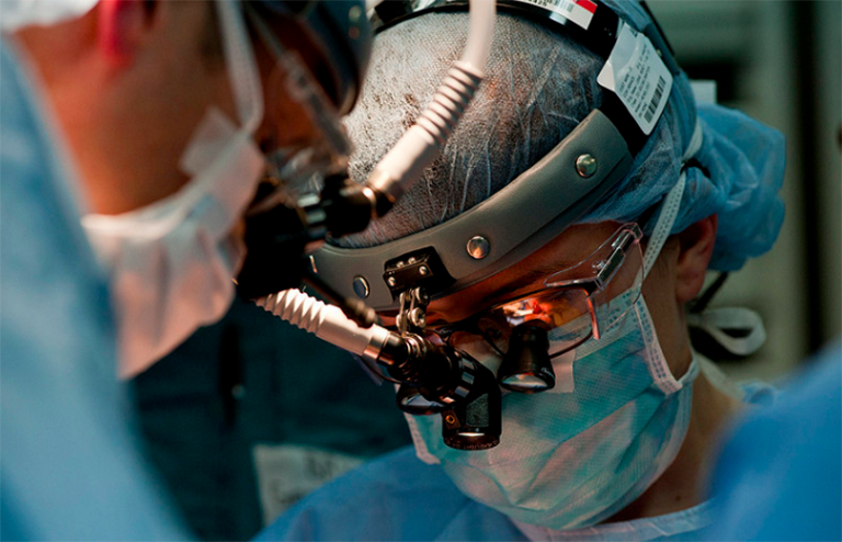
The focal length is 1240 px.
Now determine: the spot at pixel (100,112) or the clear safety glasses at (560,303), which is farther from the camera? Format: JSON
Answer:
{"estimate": "clear safety glasses at (560,303)"}
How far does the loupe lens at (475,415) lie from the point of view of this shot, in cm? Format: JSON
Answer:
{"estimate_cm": 63.1}
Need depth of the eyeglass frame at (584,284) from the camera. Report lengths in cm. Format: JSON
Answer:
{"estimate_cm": 64.6}
